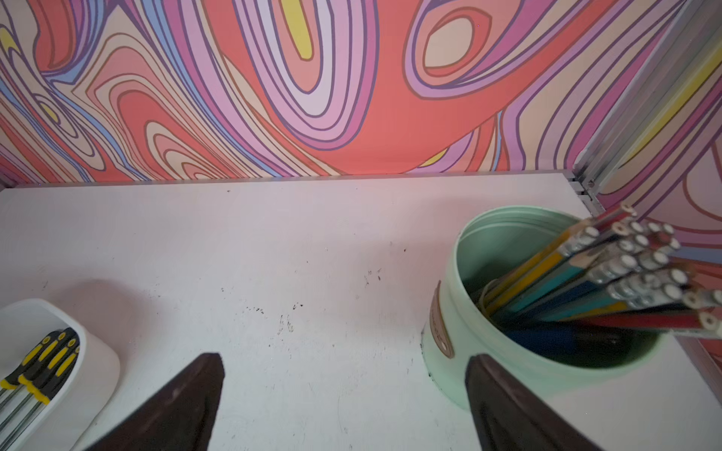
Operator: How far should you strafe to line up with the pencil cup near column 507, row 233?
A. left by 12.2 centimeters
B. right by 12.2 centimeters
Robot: B
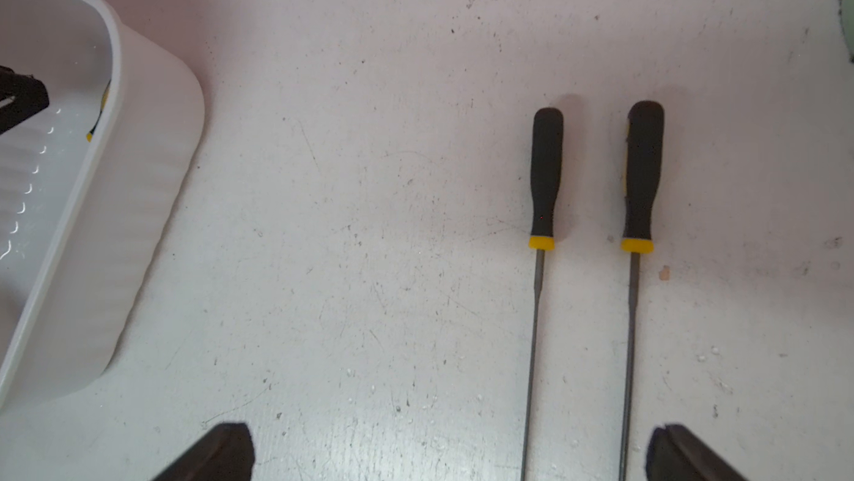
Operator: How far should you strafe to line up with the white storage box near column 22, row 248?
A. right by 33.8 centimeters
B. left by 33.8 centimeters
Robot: B
